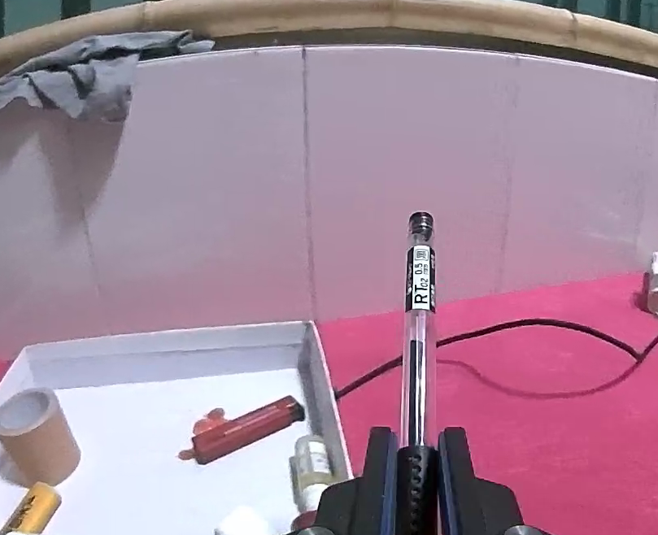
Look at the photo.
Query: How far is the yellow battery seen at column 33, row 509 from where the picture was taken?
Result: Approximately 24.4 cm
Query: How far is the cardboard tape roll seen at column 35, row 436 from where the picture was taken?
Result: Approximately 26.4 cm
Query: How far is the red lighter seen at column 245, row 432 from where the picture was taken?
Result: Approximately 31.4 cm
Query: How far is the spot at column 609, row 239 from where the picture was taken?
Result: Approximately 51.9 cm
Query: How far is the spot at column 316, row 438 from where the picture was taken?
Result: Approximately 29.6 cm
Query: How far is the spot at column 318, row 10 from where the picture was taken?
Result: Approximately 40.4 cm
